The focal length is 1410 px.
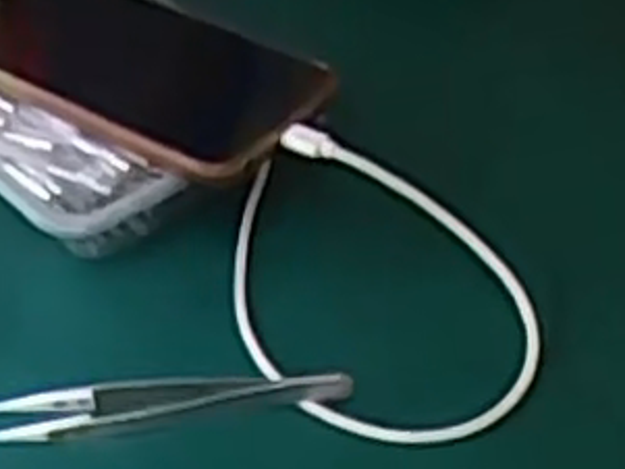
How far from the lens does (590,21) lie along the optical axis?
0.72 meters

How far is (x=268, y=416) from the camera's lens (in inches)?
18.43

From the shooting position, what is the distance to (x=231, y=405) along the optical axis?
0.47 m

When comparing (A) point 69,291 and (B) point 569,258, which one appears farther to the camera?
(B) point 569,258

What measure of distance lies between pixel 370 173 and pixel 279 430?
0.11 m

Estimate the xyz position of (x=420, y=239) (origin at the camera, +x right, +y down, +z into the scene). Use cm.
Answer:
(3.9, 0.2, 51.8)

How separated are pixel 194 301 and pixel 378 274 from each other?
0.242 ft

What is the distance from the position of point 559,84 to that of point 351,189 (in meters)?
0.24

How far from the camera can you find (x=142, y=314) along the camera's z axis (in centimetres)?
55.4

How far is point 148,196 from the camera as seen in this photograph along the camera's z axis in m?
0.52

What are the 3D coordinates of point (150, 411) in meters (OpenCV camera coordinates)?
(-0.054, 0.059, 0.467)

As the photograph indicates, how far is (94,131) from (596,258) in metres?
0.31

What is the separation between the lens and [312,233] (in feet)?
1.73

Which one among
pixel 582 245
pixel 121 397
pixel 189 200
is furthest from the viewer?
pixel 582 245

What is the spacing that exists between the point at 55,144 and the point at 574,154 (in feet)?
0.99

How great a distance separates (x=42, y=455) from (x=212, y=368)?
0.10 meters

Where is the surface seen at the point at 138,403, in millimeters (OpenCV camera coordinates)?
(-59, 57, 473)

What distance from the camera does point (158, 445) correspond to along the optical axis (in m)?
0.46

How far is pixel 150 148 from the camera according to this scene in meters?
0.52

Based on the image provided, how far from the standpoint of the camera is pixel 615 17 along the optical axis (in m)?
0.72

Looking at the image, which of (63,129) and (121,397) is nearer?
(121,397)

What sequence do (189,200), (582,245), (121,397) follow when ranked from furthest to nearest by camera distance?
(582,245) > (189,200) > (121,397)

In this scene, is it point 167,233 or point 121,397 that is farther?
point 167,233
